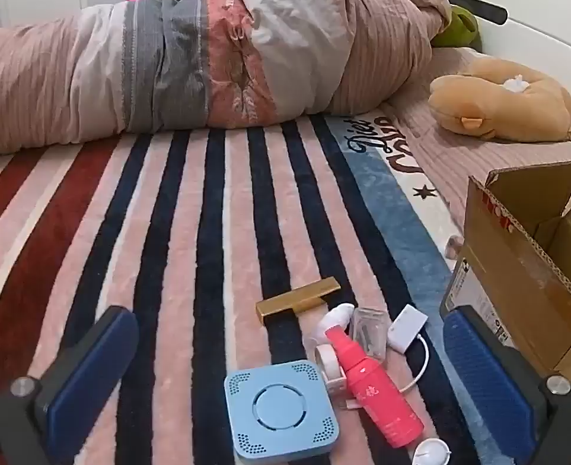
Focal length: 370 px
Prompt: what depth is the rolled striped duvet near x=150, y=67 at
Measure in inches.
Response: 20.7

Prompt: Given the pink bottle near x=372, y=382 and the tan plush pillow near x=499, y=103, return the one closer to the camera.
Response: pink bottle

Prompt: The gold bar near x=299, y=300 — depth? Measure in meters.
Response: 0.355

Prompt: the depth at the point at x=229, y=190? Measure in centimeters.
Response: 51.5

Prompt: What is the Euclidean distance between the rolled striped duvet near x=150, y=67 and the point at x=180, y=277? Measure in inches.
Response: 14.3

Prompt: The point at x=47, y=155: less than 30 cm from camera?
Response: no

